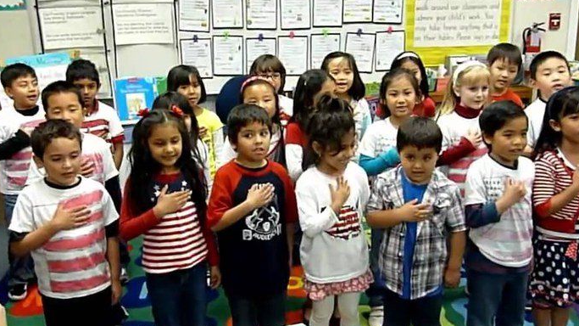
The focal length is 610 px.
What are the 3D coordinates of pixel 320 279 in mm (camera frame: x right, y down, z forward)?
(105, 401, 2097)

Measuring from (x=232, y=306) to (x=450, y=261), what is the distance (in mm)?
778

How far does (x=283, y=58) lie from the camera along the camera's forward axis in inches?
167

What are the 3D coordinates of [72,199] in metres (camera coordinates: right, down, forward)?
(-0.69, 0.11, 1.92)

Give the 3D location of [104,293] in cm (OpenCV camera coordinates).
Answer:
(-61, 43, 201)

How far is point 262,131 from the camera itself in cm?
203

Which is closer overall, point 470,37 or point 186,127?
point 186,127

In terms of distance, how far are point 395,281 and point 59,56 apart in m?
2.82

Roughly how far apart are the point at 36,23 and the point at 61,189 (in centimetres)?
253

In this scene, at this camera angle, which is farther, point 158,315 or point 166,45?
point 166,45

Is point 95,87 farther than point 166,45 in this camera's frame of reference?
No

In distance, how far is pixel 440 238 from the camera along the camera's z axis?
2076 millimetres

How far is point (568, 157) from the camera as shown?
2.13 meters

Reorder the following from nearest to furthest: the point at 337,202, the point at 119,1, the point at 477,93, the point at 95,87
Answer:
1. the point at 337,202
2. the point at 477,93
3. the point at 95,87
4. the point at 119,1

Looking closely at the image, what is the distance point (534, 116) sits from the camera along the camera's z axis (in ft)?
8.61

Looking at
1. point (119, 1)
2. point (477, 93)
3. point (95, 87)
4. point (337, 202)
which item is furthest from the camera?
point (119, 1)

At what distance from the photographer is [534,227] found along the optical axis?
2.19m

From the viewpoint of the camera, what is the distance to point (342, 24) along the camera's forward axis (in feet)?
13.9

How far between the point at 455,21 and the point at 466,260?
253 centimetres

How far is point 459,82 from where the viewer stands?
2503 mm

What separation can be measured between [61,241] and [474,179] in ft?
4.48

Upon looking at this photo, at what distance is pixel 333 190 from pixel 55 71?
2534 millimetres

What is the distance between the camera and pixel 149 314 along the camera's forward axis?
2.88 m
